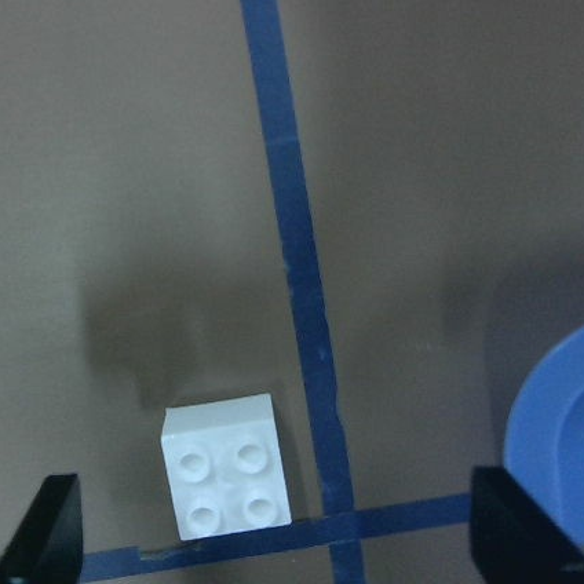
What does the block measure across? 3.2 cm
